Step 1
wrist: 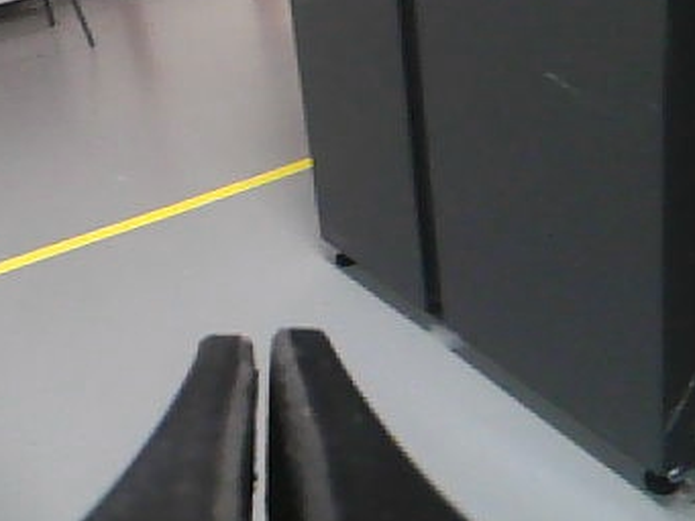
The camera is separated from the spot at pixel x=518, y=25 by 1.2 m.
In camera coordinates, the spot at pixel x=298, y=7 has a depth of 1.7 m.
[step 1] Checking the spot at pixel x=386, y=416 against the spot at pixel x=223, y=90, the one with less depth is the spot at pixel x=386, y=416.
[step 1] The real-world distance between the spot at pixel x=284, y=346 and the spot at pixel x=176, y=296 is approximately 1.8 m.
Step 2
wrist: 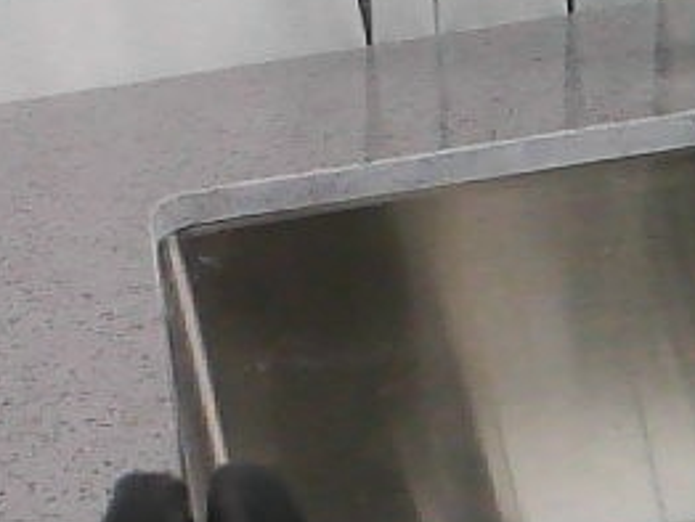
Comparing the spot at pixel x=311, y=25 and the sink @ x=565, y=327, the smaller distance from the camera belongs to the sink @ x=565, y=327.
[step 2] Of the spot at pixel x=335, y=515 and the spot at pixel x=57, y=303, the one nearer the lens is the spot at pixel x=57, y=303.
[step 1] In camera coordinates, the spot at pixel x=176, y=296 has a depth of 1.9 m.
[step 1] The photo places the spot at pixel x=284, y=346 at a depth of 0.1 m.
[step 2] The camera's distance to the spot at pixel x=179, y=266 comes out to 0.5 m.
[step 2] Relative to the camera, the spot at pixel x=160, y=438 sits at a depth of 0.3 m.
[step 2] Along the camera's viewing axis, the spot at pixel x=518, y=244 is 0.5 m out.
